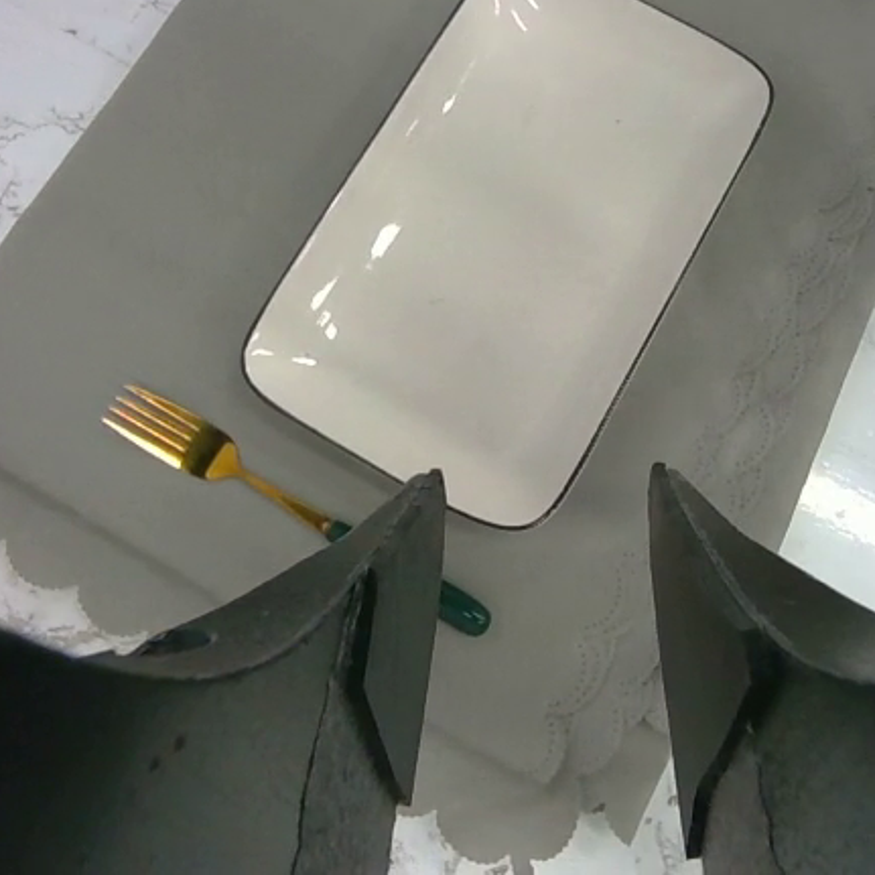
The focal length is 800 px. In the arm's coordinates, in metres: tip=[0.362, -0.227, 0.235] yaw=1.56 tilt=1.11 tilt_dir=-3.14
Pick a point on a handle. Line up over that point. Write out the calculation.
Handle: pixel (463, 612)
Where the gripper would land: (564, 539)
Offset right in the picture ≈ -0.044 m
Offset up in the picture ≈ -0.030 m
Picture right, in the arm's axes = (cos(yaw), sin(yaw)) = (cos(1.56), sin(1.56)) = (0.011, 1.000)
Picture up, in the arm's axes = (-sin(yaw), cos(yaw)) = (-1.000, 0.011)
Move = offset right · picture right + offset up · picture up = -0.044 · (0.011, 1.000) + (-0.030) · (-1.000, 0.011) = (0.030, -0.044) m
New position = tip + move = (0.362, -0.227) + (0.030, -0.044) = (0.392, -0.271) m
Length of the move = √(0.030² + (-0.044)²) = 0.053 m
Lined up before the move (within 0.02 m)? 0.053 ≥ 0.02, so no
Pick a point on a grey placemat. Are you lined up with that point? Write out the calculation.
Grey placemat: pixel (139, 271)
Where the gripper would land: (564, 539)
Offset right in the picture ≈ -0.200 m
Offset up in the picture ≈ 0.126 m
Picture right, in the arm's axes = (cos(yaw), sin(yaw)) = (cos(1.56), sin(1.56)) = (0.011, 1.000)
Picture up, in the arm's axes = (-sin(yaw), cos(yaw)) = (-1.000, 0.011)
Move = offset right · picture right + offset up · picture up = -0.200 · (0.011, 1.000) + 0.126 · (-1.000, 0.011) = (-0.128, -0.199) m
New position = tip + move = (0.362, -0.227) + (-0.128, -0.199) = (0.234, -0.426) m
Length of the move = √((-0.128)² + (-0.199)²) = 0.237 m
Lined up (within 0.02 m)? 0.237 ≥ 0.02, so no
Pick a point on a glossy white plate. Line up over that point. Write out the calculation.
Glossy white plate: pixel (463, 315)
Where the gripper would land: (564, 539)
Offset right in the picture ≈ -0.045 m
Offset up in the picture ≈ 0.102 m
Picture right, in the arm's axes = (cos(yaw), sin(yaw)) = (cos(1.56), sin(1.56)) = (0.011, 1.000)
Picture up, in the arm's axes = (-sin(yaw), cos(yaw)) = (-1.000, 0.011)
Move = offset right · picture right + offset up · picture up = -0.045 · (0.011, 1.000) + 0.102 · (-1.000, 0.011) = (-0.102, -0.044) m
New position = tip + move = (0.362, -0.227) + (-0.102, -0.044) = (0.260, -0.271) m
Length of the move = √((-0.102)² + (-0.044)²) = 0.111 m
Lined up before the move (within 0.02 m)? 0.111 ≥ 0.02, so no
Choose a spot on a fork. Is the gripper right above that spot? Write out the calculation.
Fork: pixel (179, 437)
Where the gripper would land: (564, 539)
Offset right in the picture ≈ -0.174 m
Offset up in the picture ≈ 0.046 m
Picture right, in the arm's axes = (cos(yaw), sin(yaw)) = (cos(1.56), sin(1.56)) = (0.011, 1.000)
Picture up, in the arm's axes = (-sin(yaw), cos(yaw)) = (-1.000, 0.011)
Move = offset right · picture right + offset up · picture up = -0.174 · (0.011, 1.000) + 0.046 · (-1.000, 0.011) = (-0.048, -0.173) m
New position = tip + move = (0.362, -0.227) + (-0.048, -0.173) = (0.314, -0.400) m
Length of the move = √((-0.048)² + (-0.173)²) = 0.180 m
Lined up (within 0.02 m)? 0.180 ≥ 0.02, so no
